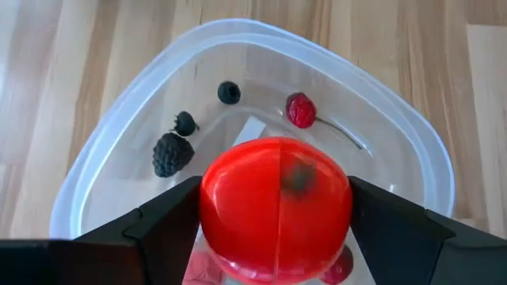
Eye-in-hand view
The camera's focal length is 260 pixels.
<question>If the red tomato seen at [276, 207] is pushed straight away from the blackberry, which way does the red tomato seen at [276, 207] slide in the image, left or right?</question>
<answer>right</answer>
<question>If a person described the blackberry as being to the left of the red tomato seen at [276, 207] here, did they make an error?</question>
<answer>no</answer>
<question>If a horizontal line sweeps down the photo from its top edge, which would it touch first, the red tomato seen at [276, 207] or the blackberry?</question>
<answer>the blackberry</answer>
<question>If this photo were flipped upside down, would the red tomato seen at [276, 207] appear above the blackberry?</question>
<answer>yes</answer>
